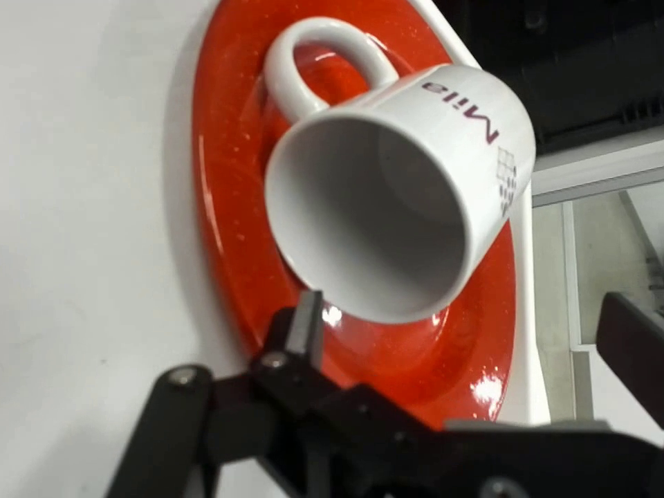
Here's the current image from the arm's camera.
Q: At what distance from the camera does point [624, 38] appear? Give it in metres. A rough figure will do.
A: approximately 1.1m
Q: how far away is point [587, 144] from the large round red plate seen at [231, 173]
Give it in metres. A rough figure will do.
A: approximately 1.5m
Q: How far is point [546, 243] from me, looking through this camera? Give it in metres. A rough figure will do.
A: approximately 3.0m
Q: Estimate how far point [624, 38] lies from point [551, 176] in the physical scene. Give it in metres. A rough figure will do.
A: approximately 0.6m
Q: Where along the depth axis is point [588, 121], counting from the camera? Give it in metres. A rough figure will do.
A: approximately 1.4m
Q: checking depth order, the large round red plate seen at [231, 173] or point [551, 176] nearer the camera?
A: the large round red plate seen at [231, 173]
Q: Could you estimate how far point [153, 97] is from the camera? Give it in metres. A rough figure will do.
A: approximately 0.2m
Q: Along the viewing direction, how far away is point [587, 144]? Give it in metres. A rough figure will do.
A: approximately 1.5m
